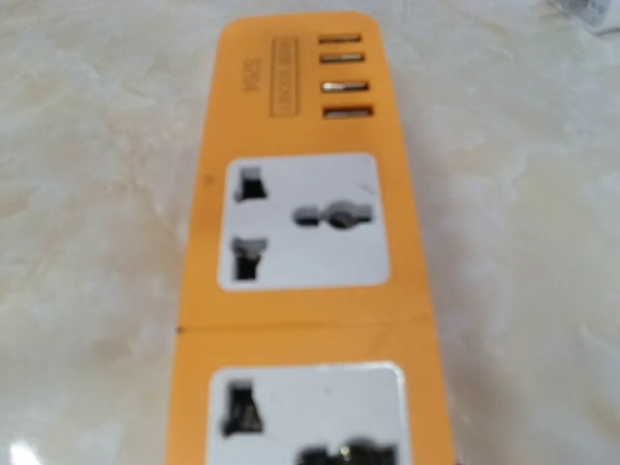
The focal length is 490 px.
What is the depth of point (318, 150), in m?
0.113
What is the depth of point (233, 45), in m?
0.135
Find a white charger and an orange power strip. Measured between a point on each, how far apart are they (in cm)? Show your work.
White charger: pixel (597, 15), depth ≈ 20.3 cm
Orange power strip: pixel (306, 363), depth ≈ 8.6 cm
Offset across the image ≈ 18.8 cm
Depth offset = 20.3 - 8.6 = 11.7 cm
Distance = √(offset across the image² + depth offset²) = √(18.8² + 11.7²) = 22.1 cm
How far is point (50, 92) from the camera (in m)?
0.201
